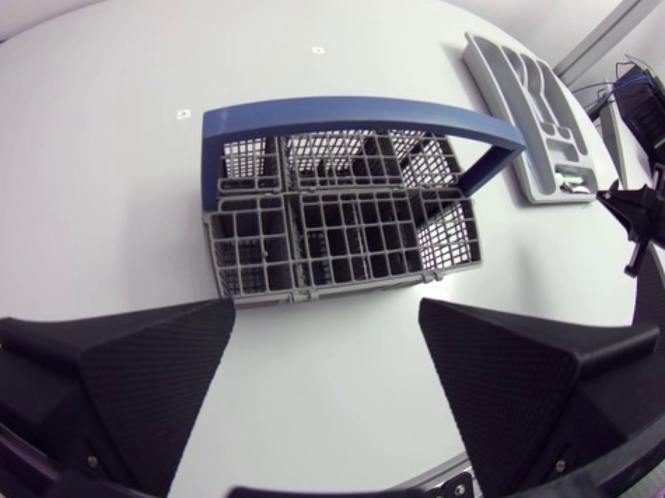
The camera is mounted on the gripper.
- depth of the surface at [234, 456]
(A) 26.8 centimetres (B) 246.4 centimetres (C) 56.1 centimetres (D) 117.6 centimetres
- A
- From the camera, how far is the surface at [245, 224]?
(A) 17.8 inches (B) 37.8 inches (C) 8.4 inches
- C
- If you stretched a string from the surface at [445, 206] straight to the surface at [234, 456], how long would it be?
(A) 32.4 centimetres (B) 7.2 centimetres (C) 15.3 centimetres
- A
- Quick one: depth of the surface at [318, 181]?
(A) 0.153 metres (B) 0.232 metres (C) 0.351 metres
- B
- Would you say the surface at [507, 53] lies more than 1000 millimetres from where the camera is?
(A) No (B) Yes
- A
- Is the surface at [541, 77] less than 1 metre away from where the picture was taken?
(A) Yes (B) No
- A
